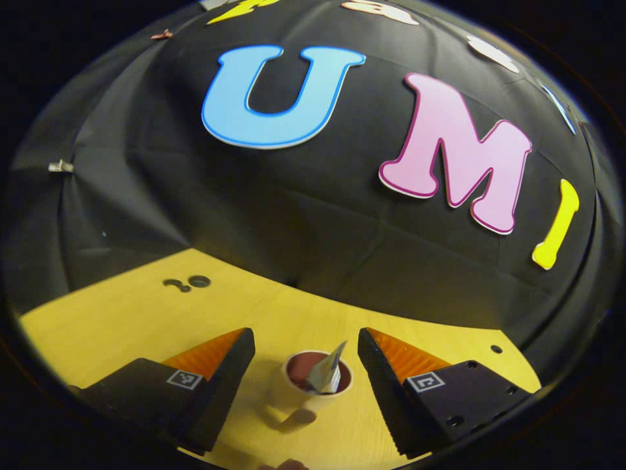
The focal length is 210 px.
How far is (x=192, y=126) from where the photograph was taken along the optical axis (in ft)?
1.22

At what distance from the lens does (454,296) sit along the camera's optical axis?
411mm

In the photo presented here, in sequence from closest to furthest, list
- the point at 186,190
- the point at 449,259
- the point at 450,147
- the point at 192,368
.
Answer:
the point at 192,368, the point at 450,147, the point at 449,259, the point at 186,190

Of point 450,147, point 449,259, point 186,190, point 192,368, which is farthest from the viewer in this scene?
point 186,190

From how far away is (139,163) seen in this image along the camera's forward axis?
39.8cm

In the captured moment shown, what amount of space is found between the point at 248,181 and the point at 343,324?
0.40 m

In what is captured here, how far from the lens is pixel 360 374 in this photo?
0.26 metres

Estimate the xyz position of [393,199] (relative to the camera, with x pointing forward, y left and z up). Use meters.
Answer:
(0.372, -0.153, 0.077)

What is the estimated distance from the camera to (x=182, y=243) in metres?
0.52

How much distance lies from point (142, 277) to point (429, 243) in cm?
61.1

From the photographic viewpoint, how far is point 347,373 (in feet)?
0.57

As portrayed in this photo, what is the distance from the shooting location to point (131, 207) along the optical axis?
0.42 m

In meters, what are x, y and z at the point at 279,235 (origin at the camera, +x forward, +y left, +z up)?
(0.456, 0.074, -0.001)

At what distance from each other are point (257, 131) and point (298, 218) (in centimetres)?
22.1

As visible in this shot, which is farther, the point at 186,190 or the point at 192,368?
the point at 186,190

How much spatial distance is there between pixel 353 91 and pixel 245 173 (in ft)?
0.97

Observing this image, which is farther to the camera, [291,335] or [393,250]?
[393,250]

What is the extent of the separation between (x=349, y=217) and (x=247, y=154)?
0.842 feet

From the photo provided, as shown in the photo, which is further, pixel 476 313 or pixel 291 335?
pixel 476 313

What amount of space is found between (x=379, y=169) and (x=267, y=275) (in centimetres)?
37.9

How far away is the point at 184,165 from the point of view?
16.39 inches

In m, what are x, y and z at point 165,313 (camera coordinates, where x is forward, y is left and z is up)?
(0.268, 0.253, -0.151)

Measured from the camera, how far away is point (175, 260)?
0.44 metres
